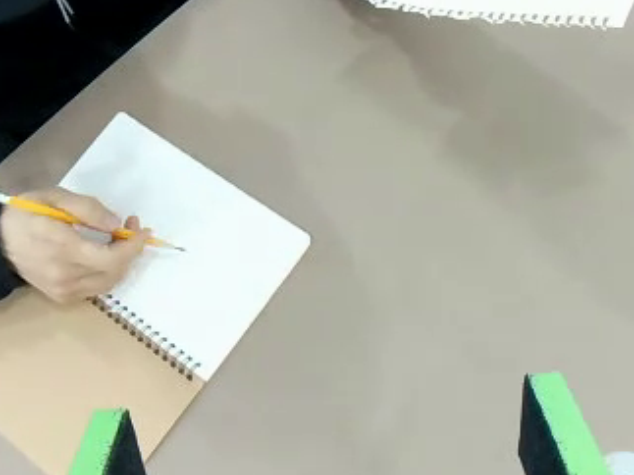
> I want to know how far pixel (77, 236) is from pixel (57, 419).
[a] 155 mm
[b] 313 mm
a
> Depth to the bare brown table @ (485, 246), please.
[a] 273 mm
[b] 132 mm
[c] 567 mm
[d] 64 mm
c
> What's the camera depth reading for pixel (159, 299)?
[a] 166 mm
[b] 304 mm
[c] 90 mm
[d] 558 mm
d
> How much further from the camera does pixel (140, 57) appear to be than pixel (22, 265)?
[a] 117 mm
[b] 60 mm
a
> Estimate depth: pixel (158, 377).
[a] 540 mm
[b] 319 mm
a
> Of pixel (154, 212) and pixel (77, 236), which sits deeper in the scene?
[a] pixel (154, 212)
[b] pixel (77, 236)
a
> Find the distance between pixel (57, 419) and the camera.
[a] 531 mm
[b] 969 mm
a
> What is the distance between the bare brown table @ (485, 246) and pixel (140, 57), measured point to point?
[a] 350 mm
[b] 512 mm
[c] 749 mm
a
